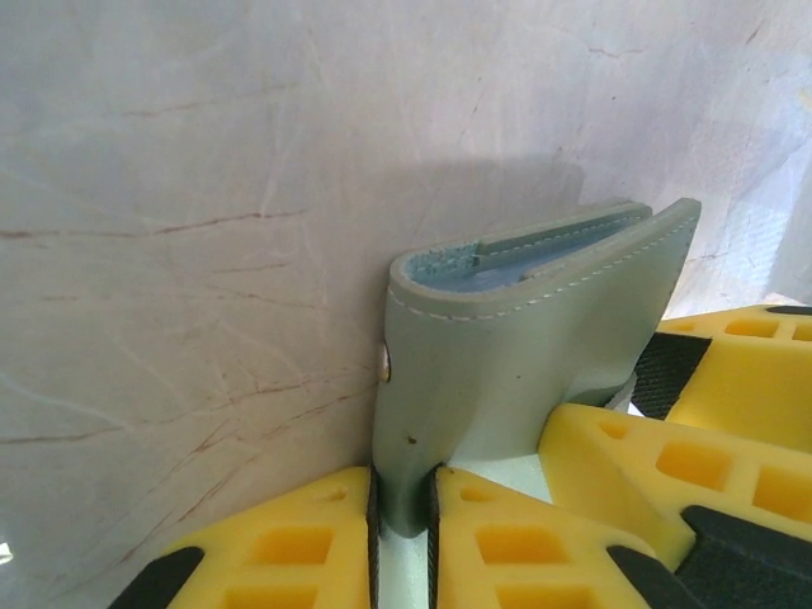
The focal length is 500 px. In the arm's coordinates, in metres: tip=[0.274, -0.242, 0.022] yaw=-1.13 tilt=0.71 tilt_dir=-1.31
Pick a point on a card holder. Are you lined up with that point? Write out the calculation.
Card holder: pixel (508, 344)
Where the gripper would land if lowered straight down: (403, 494)
Error right in the picture ≈ 0.011 m
Error up in the picture ≈ 0.036 m
Picture right, in the arm's axes = (cos(yaw), sin(yaw)) = (cos(-1.13), sin(-1.13)) = (0.427, -0.904)
Picture up, in the arm's axes = (-sin(yaw), cos(yaw)) = (0.904, 0.427)
Move = error right × picture right + error up × picture up = 0.011 × (0.427, -0.904) + 0.036 × (0.904, 0.427) = (0.037, 0.005) m
Goal = tip + move = (0.274, -0.242) + (0.037, 0.005) = (0.311, -0.237) m
Length of the move = √(0.037² + 0.005²) = 0.037 m
Lined up (within 0.02 m)? 0.037 ≥ 0.02, so no
